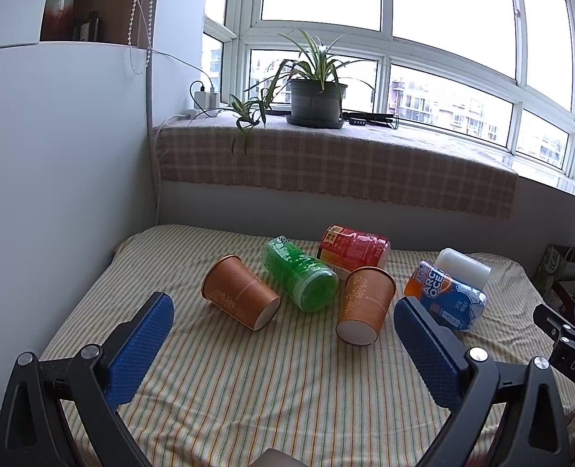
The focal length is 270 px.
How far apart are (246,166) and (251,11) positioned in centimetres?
95.4

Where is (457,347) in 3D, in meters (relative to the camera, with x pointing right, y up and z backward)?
(0.055, -0.038, -0.069)

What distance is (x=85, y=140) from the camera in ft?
1.12

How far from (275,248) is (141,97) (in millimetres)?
450

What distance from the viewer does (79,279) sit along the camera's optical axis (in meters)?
0.36

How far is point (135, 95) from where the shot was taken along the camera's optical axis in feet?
1.47

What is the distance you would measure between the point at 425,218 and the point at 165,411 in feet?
2.02

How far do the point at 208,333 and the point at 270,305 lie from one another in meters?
0.09

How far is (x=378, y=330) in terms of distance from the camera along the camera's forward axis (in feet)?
0.91

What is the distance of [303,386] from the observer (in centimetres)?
25.0

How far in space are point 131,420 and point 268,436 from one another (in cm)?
13.6

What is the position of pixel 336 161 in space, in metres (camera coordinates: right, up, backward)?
(0.102, 0.148, -0.533)

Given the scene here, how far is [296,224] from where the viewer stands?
605 millimetres

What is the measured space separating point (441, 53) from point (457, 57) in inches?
4.11

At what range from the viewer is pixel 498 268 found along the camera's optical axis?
43.2 cm

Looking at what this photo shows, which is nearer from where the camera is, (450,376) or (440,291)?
(450,376)

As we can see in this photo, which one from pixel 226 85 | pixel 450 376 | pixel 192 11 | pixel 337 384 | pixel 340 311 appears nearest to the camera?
pixel 450 376

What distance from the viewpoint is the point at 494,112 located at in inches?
41.15

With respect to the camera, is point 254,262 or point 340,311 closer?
point 340,311

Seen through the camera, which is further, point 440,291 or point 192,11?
point 192,11

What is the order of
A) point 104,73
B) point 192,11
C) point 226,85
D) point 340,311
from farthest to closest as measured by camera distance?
point 226,85 → point 192,11 → point 104,73 → point 340,311

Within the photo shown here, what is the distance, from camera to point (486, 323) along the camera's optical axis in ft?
1.04

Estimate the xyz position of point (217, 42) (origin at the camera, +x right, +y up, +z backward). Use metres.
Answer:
(-0.300, 0.816, -0.902)
